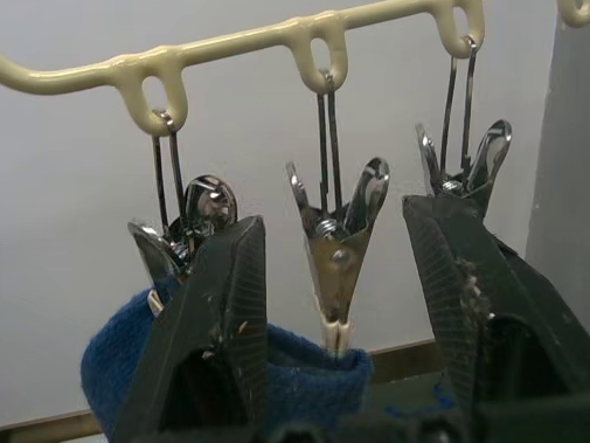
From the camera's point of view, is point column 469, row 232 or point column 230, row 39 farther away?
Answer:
point column 230, row 39
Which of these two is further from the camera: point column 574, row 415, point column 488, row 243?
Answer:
point column 488, row 243
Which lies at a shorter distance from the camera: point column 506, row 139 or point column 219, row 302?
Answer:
point column 219, row 302
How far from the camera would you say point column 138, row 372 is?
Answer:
67 millimeters
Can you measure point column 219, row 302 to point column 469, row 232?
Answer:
44 millimeters
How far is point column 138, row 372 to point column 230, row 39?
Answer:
87 millimeters
